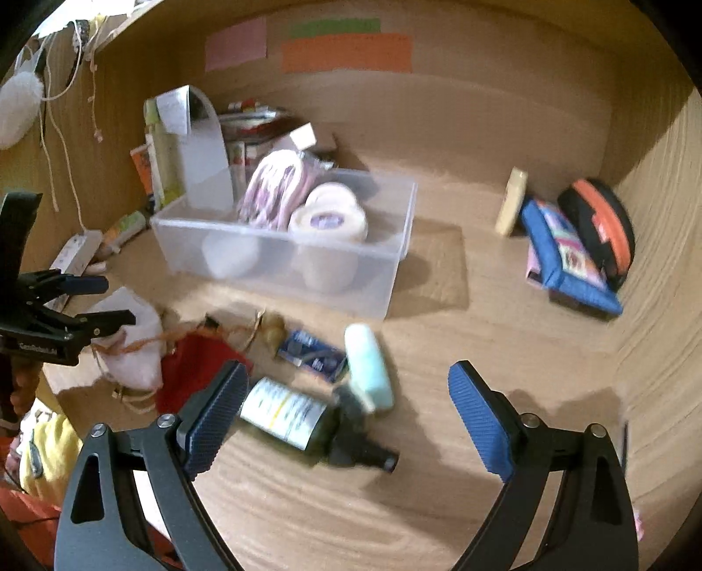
Depth to the point at (241,164), please.
(A) 53.9 cm
(B) 22.4 cm
(C) 14.4 cm
(D) 34.8 cm
-> D
Say the depth of the dark green bottle at pixel (303,422).
(A) 12.4 cm
(B) 6.4 cm
(C) 45.7 cm
(D) 23.8 cm
-> A
What distance is the point at (568,197) from the camera at?
(A) 97.5 cm
(B) 190.9 cm
(C) 25.5 cm
(D) 49.8 cm
-> C
